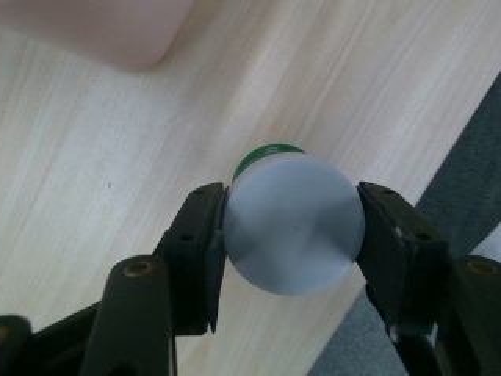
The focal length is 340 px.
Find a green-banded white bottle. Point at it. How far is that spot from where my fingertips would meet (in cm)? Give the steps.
Where the fingertips would meet: pixel (287, 210), depth ≈ 11.4 cm
Green-banded white bottle: pixel (295, 224), depth ≈ 9.3 cm
Forward = object depth - fingertip depth = 9.3 - 11.4 = -2.1 cm
Right of the fingertips ≈ 0.0 cm
Down from the fingertips ≈ 0.3 cm
Total distance = √(forward² + right² + down²) = √((-2.1)² + 0.0² + 0.3²) = 2.1 cm
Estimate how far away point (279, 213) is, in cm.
9.3
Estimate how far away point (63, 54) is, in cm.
16.5
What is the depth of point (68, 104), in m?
0.170
